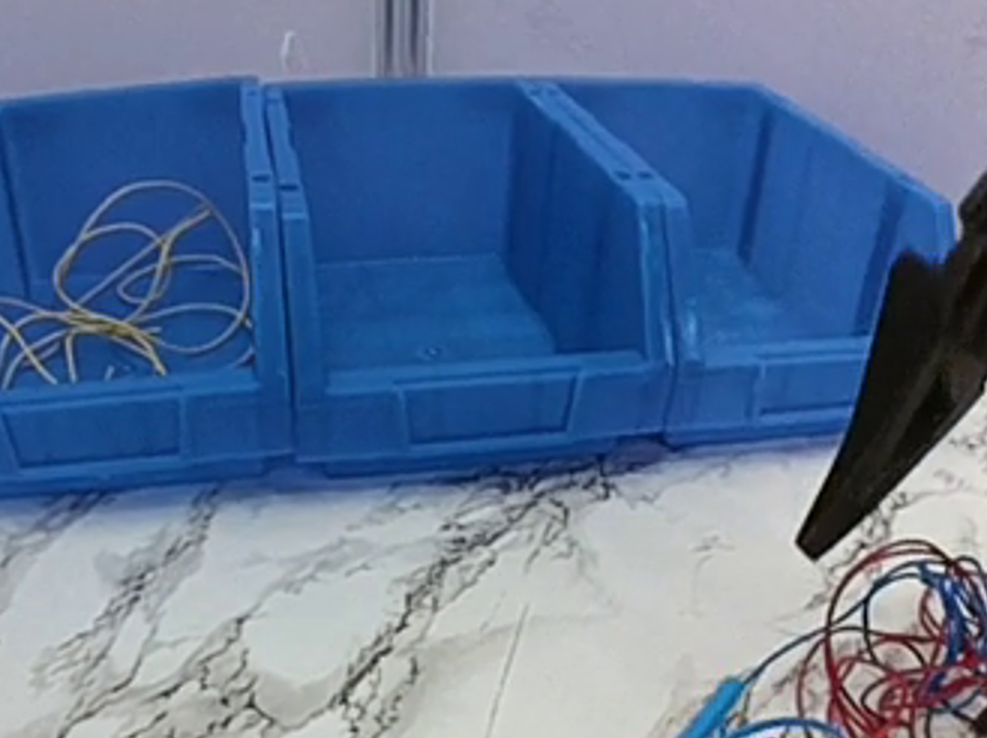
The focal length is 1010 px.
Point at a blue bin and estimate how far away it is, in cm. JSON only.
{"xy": [472, 244], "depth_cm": 59.7}
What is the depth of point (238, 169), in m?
0.550
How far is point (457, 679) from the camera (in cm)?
33.0
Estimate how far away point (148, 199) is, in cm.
55.2
